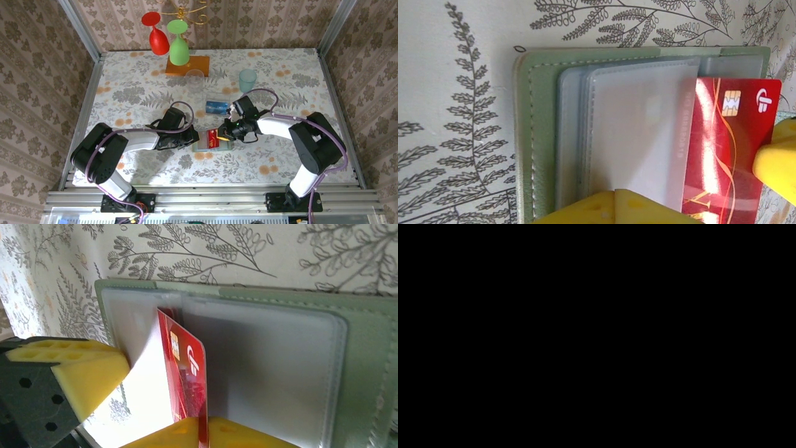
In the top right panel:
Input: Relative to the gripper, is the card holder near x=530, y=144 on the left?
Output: Yep.
